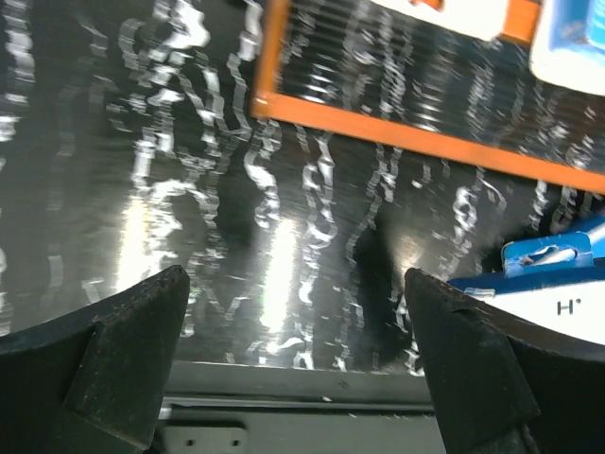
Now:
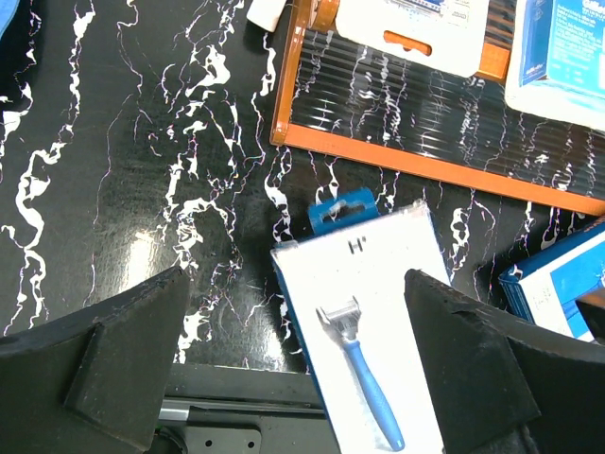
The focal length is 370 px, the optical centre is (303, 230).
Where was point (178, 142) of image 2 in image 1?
[149, 115]
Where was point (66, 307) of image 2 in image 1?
[31, 302]
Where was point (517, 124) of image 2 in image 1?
[533, 93]
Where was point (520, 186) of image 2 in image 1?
[533, 164]
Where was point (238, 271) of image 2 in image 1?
[222, 261]
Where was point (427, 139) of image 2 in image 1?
[432, 111]
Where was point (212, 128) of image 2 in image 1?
[186, 98]
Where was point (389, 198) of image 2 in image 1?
[388, 177]
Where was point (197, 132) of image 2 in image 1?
[172, 104]
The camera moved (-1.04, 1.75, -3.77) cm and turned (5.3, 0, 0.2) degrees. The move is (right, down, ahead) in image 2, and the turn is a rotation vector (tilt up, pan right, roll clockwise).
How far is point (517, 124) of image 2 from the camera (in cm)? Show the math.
In image 1: (533, 93)
Lens distortion: small
Corrected for the turn = (533, 93) rotated by (-5.3, 0, -0.2) degrees = (526, 130)
Parallax in x = 526 - 517 = 9 px, too small to triangulate
Estimated depth: about 45.2 cm
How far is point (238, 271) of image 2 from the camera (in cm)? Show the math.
In image 1: (222, 261)
Lens distortion: small
Corrected for the turn = (222, 261) rotated by (-5.3, 0, -0.2) degrees = (221, 296)
Parallax in y = 296 - 271 = 25 px
Pixels from centre = 296 - 230 = 66 px
Depth = (focal length * move down - pixels from centre * move ahead) / parallax = (370 * 1.75 - 66 * (-3.77)) / 25 = (647.5 - (-248.82)) / 25 = 896.32 / 25 = 35.9 cm
